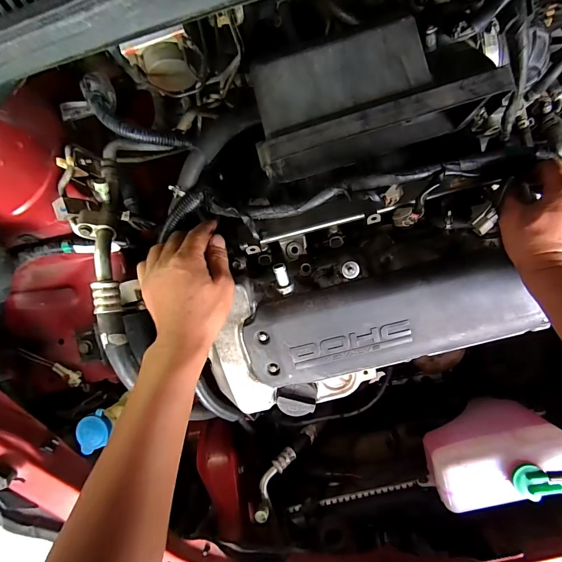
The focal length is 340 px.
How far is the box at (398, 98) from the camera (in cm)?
35.2
